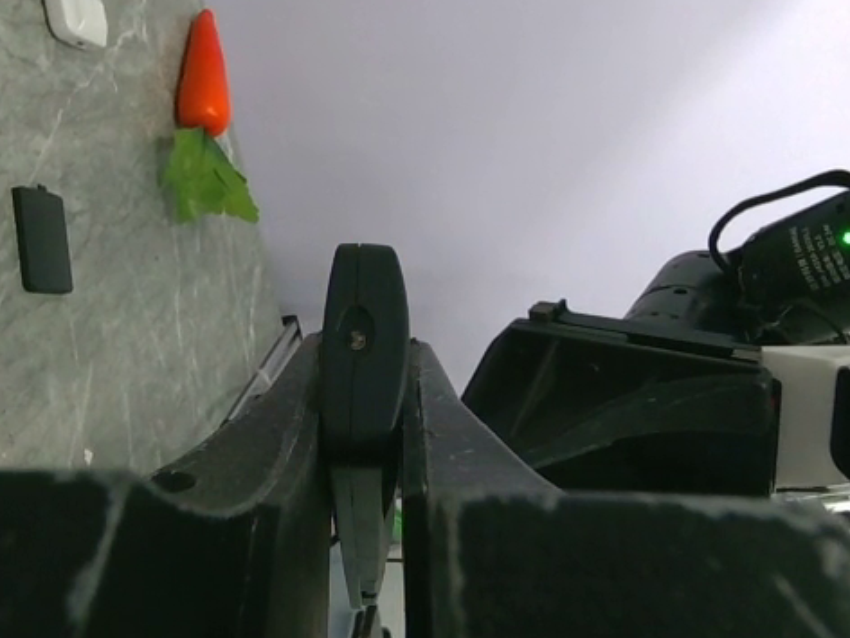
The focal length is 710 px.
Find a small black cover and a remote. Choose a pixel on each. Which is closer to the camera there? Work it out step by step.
Small black cover: at (44, 240), depth ≈ 38.2 cm
Remote: at (364, 346), depth ≈ 10.6 cm
Comparison: 10.6 < 38.2
Closer: remote
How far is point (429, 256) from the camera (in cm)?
82.8
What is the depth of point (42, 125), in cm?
40.8
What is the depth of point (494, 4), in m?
0.753
